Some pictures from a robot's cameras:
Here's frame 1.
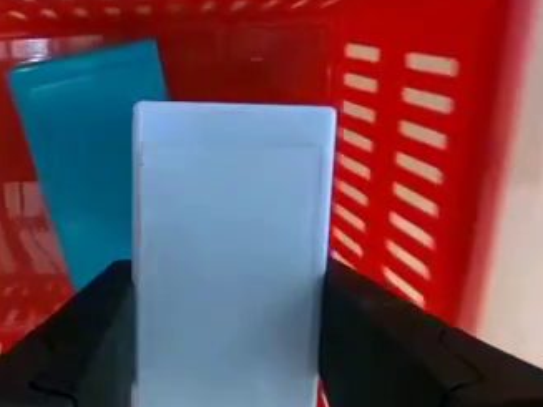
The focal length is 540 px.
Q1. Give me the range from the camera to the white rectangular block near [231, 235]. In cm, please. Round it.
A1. 9 cm

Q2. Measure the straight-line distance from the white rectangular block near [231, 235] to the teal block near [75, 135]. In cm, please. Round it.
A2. 6 cm

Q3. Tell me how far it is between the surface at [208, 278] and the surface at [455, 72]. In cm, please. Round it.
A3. 6 cm

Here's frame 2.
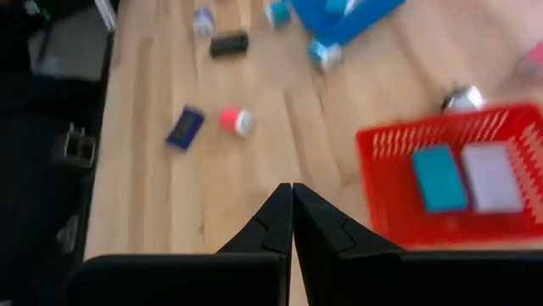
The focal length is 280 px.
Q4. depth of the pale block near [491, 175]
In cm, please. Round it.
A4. 25 cm

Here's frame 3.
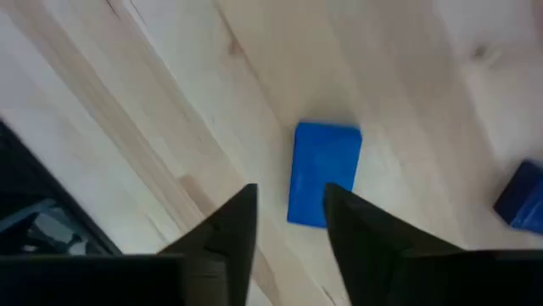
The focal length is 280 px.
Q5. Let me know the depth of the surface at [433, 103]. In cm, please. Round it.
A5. 15 cm

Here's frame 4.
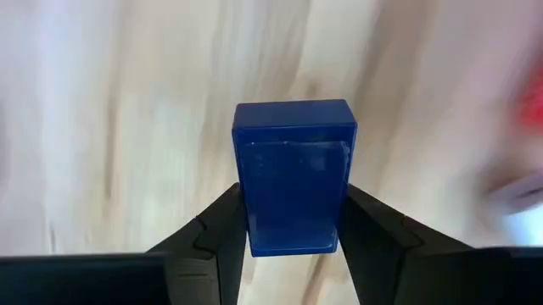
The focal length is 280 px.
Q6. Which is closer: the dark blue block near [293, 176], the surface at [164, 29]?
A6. the dark blue block near [293, 176]

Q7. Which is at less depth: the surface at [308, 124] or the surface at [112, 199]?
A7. the surface at [308, 124]

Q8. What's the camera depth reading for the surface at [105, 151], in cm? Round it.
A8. 16 cm

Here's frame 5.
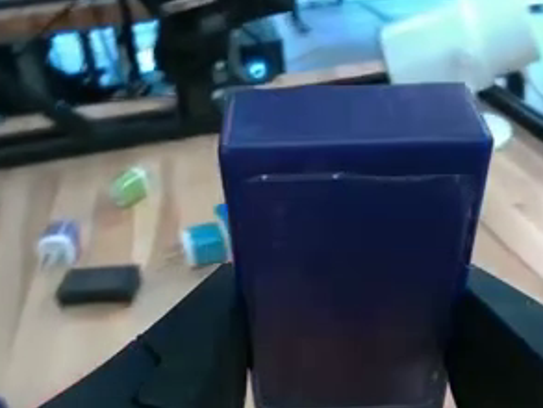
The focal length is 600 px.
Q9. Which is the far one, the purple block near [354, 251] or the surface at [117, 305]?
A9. the surface at [117, 305]

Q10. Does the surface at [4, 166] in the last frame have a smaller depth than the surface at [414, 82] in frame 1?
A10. no

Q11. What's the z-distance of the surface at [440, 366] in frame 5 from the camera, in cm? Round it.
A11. 10 cm

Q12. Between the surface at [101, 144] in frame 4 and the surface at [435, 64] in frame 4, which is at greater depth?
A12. the surface at [101, 144] in frame 4

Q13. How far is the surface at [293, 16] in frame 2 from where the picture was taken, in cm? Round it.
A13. 43 cm

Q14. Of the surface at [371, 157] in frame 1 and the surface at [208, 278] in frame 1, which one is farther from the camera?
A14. the surface at [371, 157] in frame 1

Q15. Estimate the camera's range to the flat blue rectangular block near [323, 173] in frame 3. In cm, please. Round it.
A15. 16 cm

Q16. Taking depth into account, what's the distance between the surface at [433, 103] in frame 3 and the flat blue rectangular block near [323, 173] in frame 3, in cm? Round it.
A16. 7 cm

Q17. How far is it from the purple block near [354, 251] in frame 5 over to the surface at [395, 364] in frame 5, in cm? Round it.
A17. 3 cm

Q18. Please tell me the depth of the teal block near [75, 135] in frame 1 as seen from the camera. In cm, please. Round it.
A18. 13 cm

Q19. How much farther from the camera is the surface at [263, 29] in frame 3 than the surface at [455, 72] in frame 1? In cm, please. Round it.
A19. 4 cm

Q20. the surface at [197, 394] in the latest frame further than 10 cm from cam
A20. no

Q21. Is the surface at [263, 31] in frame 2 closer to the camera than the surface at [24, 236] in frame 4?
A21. no

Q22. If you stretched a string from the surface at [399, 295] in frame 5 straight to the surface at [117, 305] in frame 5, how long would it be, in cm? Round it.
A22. 43 cm

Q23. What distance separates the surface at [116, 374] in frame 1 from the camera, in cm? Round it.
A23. 8 cm

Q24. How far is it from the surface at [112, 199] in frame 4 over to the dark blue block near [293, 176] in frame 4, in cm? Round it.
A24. 14 cm

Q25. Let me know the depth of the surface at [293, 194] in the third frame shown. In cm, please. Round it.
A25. 17 cm

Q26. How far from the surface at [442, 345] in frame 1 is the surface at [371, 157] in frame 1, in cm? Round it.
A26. 7 cm

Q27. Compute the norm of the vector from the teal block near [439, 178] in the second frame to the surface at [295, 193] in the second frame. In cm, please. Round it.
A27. 23 cm

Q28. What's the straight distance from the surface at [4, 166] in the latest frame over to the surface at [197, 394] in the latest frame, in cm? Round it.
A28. 76 cm

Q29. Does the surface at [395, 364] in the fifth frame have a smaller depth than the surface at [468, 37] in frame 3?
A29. yes

